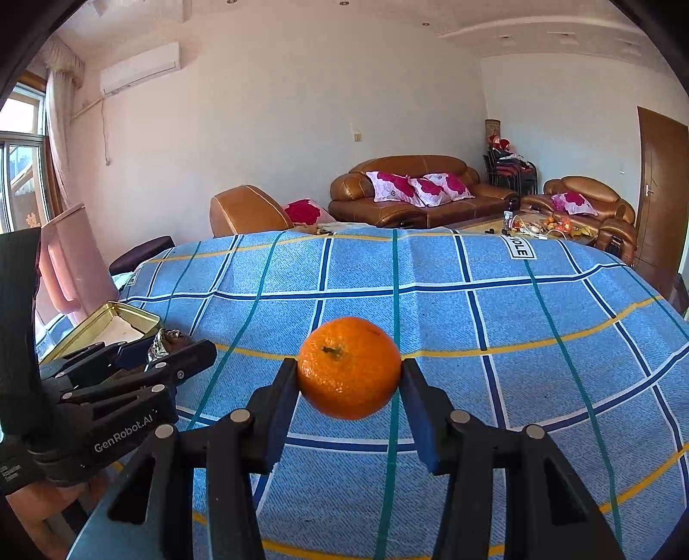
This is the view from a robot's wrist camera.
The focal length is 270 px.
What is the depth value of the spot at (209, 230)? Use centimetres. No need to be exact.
219 centimetres
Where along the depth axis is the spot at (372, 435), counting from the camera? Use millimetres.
156 millimetres
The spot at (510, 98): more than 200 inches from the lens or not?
no
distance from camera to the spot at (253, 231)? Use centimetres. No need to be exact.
113 centimetres
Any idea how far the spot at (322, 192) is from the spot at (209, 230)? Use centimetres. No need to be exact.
119 centimetres
